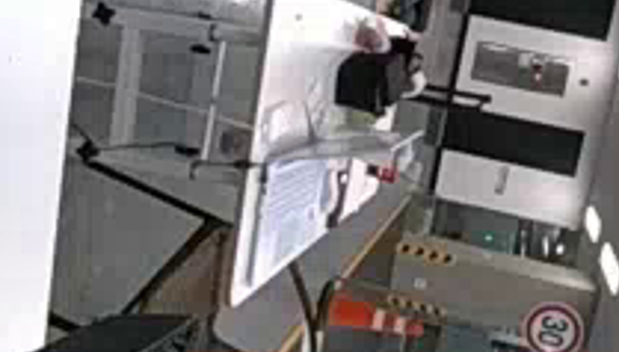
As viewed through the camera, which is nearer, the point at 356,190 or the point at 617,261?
the point at 356,190

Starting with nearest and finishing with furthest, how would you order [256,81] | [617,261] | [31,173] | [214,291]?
[31,173] → [256,81] → [214,291] → [617,261]

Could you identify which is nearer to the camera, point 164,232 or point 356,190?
point 356,190

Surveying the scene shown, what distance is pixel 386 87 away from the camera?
150.0 centimetres

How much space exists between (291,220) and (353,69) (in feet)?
1.286

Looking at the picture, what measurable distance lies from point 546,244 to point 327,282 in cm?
520.7

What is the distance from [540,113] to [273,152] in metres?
8.496

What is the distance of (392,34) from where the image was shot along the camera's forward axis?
199.7 cm

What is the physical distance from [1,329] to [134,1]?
5.130 ft

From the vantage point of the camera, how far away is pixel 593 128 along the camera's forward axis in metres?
8.765

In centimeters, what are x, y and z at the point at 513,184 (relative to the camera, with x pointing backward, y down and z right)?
(-913.9, 14.2, 300.6)

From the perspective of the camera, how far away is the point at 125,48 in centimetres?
130.5

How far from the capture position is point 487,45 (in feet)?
29.602

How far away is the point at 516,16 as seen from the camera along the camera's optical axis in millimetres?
8869

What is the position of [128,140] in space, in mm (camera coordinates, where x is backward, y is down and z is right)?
(-1307, -71, -334)

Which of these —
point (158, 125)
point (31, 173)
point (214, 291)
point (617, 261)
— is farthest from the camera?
point (617, 261)

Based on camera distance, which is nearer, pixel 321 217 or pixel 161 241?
pixel 321 217

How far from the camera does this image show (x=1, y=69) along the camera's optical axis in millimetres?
505

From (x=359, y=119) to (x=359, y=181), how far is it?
29.9cm

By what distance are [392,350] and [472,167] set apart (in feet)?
9.842

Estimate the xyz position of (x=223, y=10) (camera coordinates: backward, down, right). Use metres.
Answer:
(-2.494, -0.631, -0.314)

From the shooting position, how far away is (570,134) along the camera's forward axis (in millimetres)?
8861

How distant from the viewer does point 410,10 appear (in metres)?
5.124
